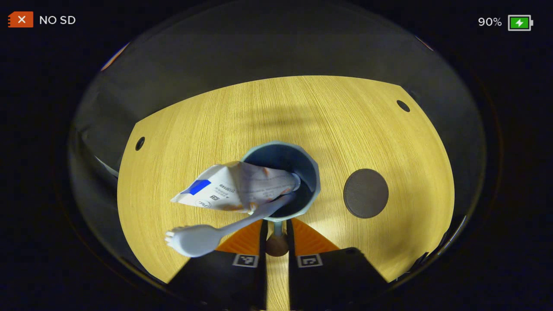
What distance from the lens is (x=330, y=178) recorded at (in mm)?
224

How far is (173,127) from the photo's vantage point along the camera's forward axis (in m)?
0.319

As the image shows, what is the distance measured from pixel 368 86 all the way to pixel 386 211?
1.405 ft

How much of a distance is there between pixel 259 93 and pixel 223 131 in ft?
0.504

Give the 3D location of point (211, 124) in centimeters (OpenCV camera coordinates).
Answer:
(-15.9, -9.5, 30.2)

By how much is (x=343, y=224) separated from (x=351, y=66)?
1.511 feet

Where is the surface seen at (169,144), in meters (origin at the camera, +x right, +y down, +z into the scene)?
(-0.290, -0.044, 0.293)

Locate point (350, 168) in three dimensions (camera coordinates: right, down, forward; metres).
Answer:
(0.136, 0.020, 0.227)

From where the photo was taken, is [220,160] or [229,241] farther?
[220,160]

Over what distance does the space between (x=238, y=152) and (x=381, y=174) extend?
288 millimetres

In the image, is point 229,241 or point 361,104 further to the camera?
point 361,104

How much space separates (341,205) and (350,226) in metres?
0.046

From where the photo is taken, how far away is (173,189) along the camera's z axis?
0.779ft

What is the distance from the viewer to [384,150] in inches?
9.30

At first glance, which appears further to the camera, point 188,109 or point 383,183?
point 188,109

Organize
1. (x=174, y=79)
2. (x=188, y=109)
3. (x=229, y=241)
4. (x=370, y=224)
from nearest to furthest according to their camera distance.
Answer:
(x=229, y=241) < (x=370, y=224) < (x=174, y=79) < (x=188, y=109)

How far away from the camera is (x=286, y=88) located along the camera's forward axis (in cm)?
32.9

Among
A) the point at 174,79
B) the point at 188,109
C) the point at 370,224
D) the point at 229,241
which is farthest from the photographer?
the point at 188,109

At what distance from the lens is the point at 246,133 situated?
279 millimetres

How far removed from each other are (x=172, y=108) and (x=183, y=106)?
6.3cm

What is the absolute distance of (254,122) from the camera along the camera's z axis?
28.9 cm

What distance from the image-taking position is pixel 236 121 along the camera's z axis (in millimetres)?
297

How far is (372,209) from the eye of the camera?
187 mm
